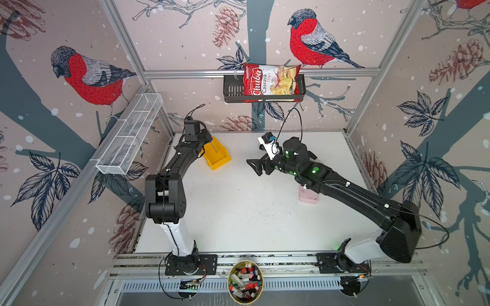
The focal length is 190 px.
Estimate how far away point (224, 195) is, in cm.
95.3
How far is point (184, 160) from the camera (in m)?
0.61
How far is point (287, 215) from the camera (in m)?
0.88
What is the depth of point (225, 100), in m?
0.94
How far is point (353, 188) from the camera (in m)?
0.49
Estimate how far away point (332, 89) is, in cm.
104.8
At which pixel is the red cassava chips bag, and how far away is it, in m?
(269, 79), 0.887 m
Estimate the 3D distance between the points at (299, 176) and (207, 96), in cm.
75.6
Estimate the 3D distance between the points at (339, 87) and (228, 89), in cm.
61.8
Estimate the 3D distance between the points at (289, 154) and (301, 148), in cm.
4.2
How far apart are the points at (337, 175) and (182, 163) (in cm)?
47.3
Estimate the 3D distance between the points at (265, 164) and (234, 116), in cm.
62.7
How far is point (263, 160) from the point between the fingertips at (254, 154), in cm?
9.7
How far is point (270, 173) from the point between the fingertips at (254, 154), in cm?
10.9
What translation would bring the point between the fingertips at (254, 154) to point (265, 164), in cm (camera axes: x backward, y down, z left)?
10.1, 3.1, -3.6
